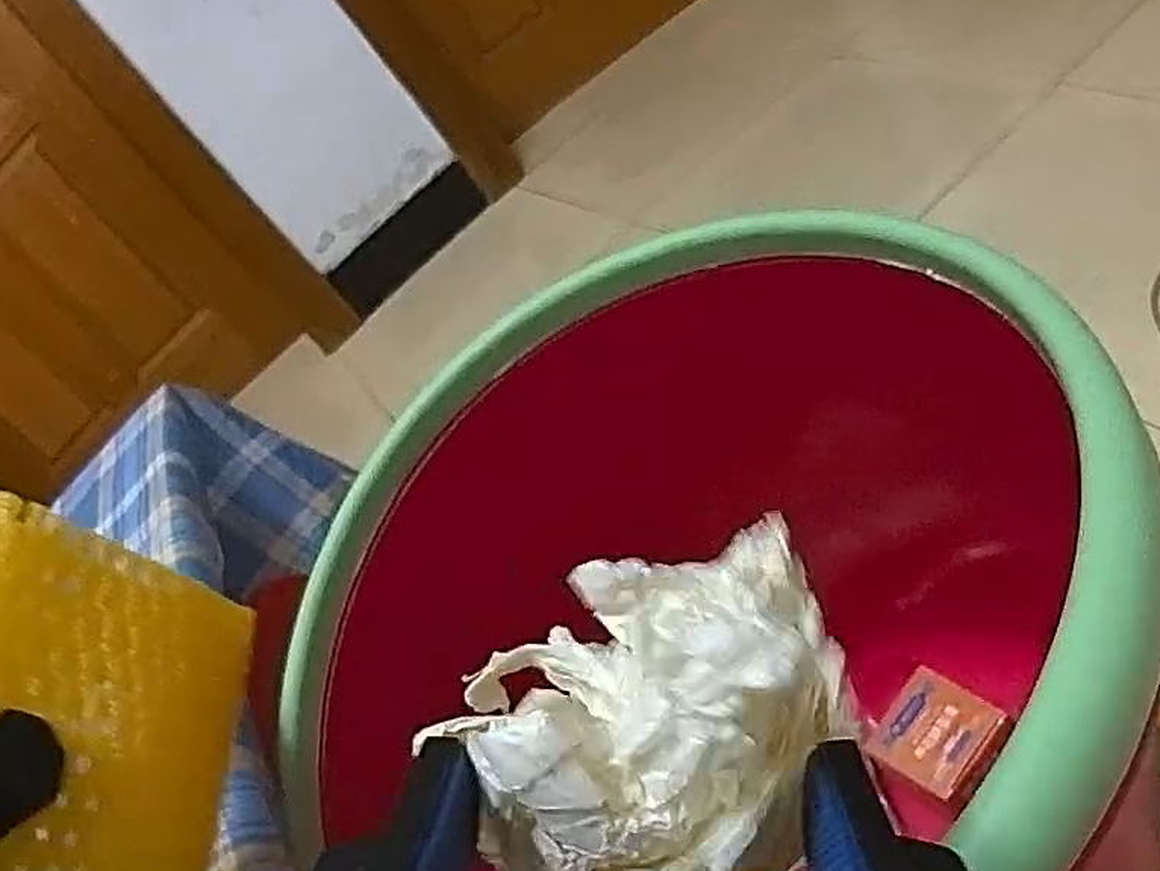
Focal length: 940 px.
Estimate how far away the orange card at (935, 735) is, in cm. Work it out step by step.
True span ~ 4.3 cm
Opposite edges: (909, 778), (965, 688)
Span in the image = sqrt((965 - 909)**2 + (778 - 688)**2) = 106 px
Distance = focal length * true span / span in the image = 940 * 4.3 / 106 = 38.1 cm
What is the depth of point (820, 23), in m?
1.63
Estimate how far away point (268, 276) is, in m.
1.67
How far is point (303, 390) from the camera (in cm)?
173.6
